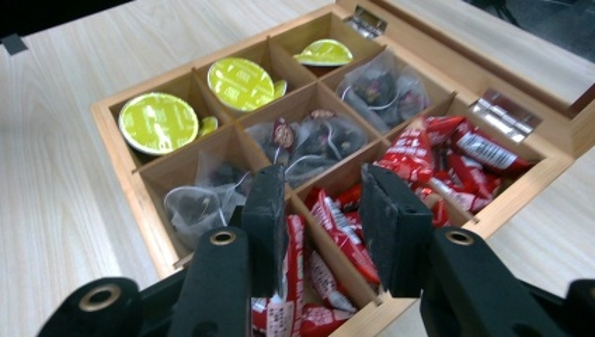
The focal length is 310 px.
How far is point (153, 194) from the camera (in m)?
0.187
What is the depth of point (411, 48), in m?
0.240
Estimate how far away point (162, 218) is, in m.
0.172
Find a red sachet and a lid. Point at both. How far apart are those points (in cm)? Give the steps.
Red sachet: at (407, 160), depth ≈ 16.2 cm
Lid: at (157, 121), depth ≈ 22.0 cm
Gap across the image ≈ 16.2 cm
Depth gap = 22.0 - 16.2 = 5.8 cm
Distance = sqrt(gap across the image^2 + depth gap^2) = sqrt(16.2^2 + 5.8^2) = 17.2 cm
